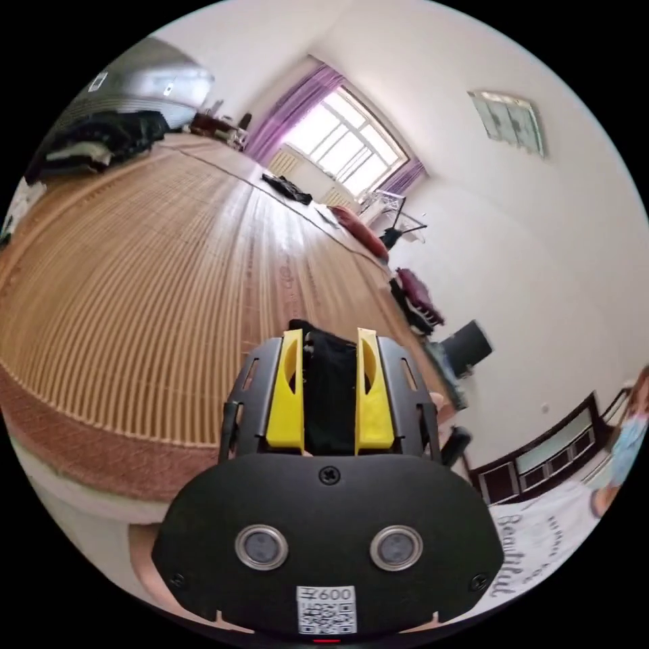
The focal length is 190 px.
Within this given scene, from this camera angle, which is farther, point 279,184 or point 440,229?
point 440,229

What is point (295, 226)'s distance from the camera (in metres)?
1.038

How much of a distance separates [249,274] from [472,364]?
3435mm

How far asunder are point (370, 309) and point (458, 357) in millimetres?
2573

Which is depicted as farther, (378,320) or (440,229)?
(440,229)

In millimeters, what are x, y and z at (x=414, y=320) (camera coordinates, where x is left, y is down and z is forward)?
(-633, -85, 1336)

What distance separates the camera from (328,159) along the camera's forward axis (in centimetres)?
373.9

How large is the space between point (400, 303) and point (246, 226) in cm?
115.5

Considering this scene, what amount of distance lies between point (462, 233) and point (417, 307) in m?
3.731

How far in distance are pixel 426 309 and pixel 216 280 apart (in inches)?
52.80

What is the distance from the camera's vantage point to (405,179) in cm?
409.6

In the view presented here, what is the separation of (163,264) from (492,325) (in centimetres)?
425.0

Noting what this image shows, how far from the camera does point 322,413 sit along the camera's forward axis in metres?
0.392

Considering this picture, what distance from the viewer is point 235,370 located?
34.2 centimetres

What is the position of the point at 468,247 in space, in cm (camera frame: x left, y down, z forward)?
(-300.6, -181.6, 323.0)

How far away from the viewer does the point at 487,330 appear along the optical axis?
2.827 metres

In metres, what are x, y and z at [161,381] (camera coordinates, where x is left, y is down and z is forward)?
(0.264, 0.078, 0.227)

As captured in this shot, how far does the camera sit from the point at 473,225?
3146mm

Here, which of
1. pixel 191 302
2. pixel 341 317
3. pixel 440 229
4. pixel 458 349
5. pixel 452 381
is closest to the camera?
pixel 191 302

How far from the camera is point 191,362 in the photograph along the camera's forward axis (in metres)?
0.284

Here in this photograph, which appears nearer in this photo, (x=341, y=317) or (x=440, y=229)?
(x=341, y=317)

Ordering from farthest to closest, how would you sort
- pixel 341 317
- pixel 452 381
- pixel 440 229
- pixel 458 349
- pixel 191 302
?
pixel 440 229 > pixel 458 349 > pixel 452 381 > pixel 341 317 > pixel 191 302

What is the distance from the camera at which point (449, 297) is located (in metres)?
3.428
